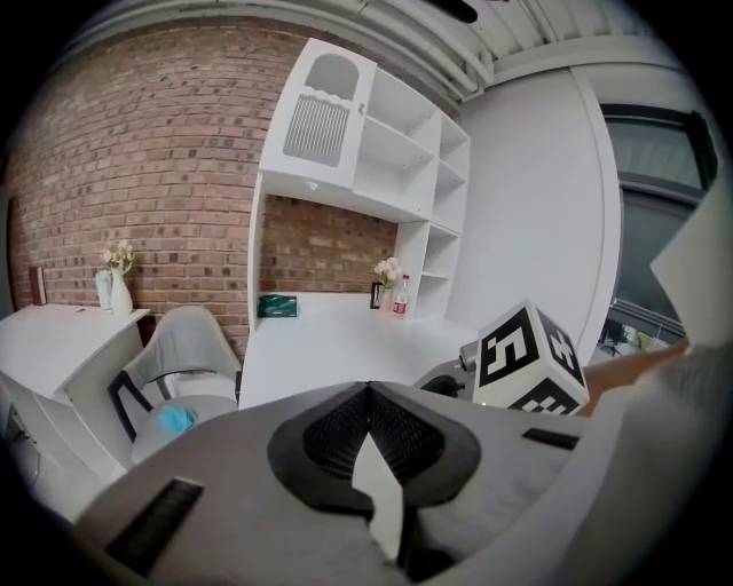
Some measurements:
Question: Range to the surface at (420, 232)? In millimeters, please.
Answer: About 836 mm.

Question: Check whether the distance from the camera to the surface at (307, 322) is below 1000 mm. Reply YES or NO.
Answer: YES

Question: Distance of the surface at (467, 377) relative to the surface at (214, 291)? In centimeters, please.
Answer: Roughly 98.7 cm in a straight line.

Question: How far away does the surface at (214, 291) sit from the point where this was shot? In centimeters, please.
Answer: Looks like 66.9 cm.

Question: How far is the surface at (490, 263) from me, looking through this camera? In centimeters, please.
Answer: Approximately 105.6 cm.

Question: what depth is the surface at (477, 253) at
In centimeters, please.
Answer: 113.6 cm from the camera.

